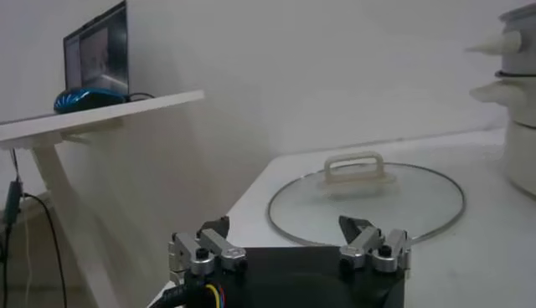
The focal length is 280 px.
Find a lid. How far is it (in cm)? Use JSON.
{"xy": [397, 195], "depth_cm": 40.9}
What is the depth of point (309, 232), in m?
0.36
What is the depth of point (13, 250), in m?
1.08
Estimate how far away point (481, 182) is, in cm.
39.5
